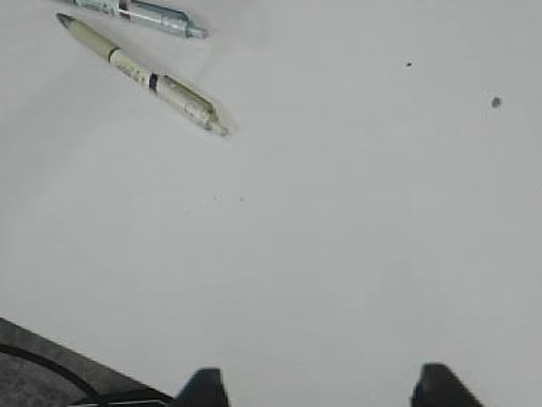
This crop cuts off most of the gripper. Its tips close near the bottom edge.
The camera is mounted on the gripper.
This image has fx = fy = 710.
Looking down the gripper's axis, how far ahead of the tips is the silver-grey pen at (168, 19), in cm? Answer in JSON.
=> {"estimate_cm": 38.6}
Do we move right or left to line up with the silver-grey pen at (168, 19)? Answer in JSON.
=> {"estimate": "left"}
